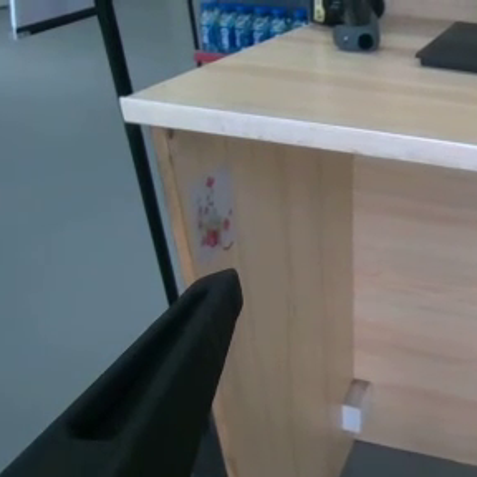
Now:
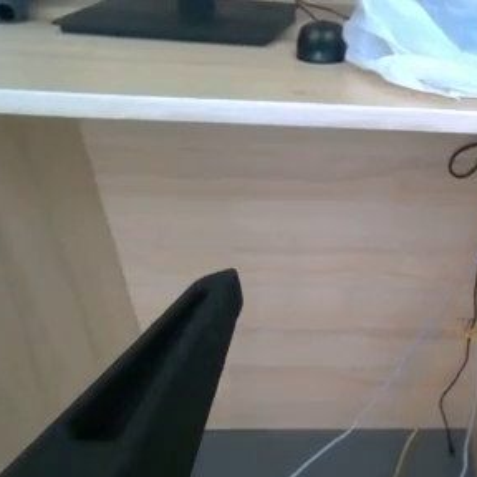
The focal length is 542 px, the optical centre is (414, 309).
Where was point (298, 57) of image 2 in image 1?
out of view
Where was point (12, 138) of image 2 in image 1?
[311, 157]
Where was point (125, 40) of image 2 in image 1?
out of view
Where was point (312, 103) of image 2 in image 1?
out of view
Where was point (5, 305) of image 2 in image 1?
[277, 320]
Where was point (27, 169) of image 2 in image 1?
[314, 188]
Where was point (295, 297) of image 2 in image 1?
out of view
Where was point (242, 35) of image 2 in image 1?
out of view
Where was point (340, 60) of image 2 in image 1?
out of view
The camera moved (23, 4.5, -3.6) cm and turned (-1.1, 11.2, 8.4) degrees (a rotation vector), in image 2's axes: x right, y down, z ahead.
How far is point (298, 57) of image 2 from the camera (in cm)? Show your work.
Same point in image 1: out of view, so can't triangulate
Depth ~ 51.8 cm
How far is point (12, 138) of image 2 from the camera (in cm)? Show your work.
Same point in image 1: (311, 157)
Lens distortion: too large to triangulate
Depth ~ 70.7 cm
